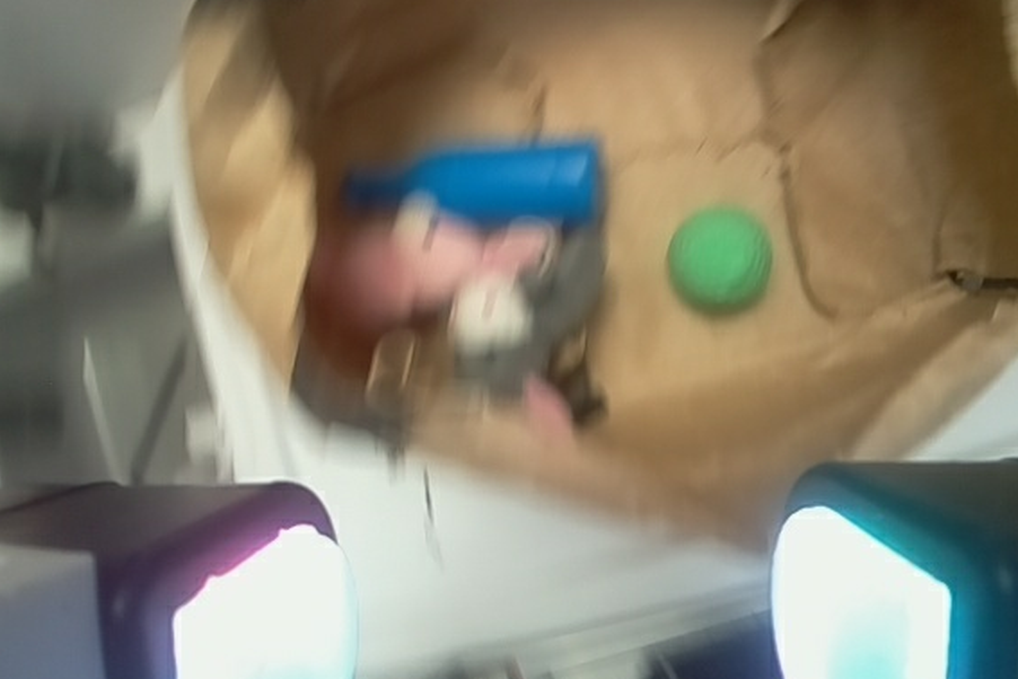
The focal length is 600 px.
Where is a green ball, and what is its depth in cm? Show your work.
Location: (722, 248)
Endpoints: (719, 207), (719, 311)
Size in the image = 311 - 207 = 104 px
Real size ~ 4.5 cm
Depth = focal length * real size / size in the image = 600 * 4.5 / 104 = 26.0 cm
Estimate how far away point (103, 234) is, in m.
0.297
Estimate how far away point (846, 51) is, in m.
0.254
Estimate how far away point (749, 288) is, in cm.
24.8
